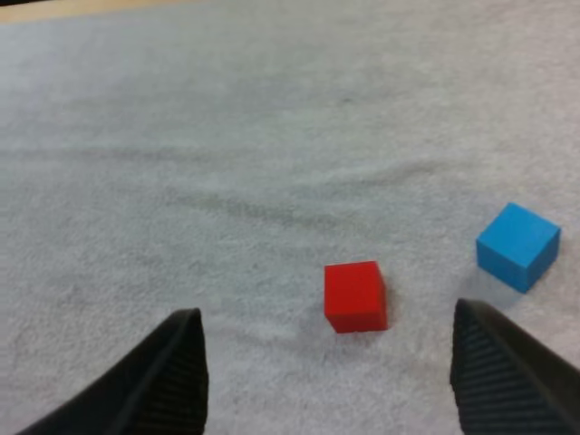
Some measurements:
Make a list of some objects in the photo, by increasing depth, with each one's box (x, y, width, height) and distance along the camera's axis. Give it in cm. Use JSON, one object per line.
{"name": "blue cube", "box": [477, 203, 84, 90], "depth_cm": 37.6}
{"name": "red cube", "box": [324, 261, 64, 73], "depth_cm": 39.0}

